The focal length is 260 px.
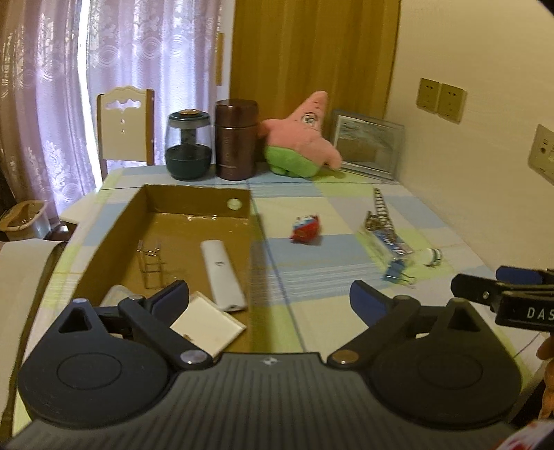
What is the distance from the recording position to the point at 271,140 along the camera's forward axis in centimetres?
63.9

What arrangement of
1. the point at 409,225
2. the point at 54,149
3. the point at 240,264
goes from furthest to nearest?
the point at 54,149 → the point at 409,225 → the point at 240,264

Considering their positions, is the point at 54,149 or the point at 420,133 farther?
the point at 54,149

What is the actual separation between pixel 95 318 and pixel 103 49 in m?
1.62

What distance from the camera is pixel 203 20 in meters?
1.08

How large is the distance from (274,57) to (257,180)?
0.34 m

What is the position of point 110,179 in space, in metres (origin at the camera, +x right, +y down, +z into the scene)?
(-0.428, -0.108, 0.595)

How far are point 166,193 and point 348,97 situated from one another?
583 millimetres

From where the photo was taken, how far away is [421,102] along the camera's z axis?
1.896 feet

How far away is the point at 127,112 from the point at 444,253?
1.37 metres

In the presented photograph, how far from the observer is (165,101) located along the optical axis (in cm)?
132.6

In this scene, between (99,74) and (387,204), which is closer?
(387,204)

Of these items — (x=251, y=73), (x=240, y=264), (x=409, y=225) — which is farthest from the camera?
(x=251, y=73)

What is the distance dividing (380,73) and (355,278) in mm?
650

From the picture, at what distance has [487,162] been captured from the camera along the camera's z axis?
40.9 centimetres

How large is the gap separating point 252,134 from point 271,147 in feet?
0.20

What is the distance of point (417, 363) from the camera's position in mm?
51

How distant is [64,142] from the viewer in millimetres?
1194

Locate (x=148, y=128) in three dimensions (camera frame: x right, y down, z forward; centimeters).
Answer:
(-58.1, -43.8, 109.0)

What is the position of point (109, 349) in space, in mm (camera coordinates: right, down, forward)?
(-44, 36, 55)

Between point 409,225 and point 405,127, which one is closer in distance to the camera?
point 409,225

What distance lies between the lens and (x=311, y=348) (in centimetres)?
28.8

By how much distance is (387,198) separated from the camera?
2.057 ft
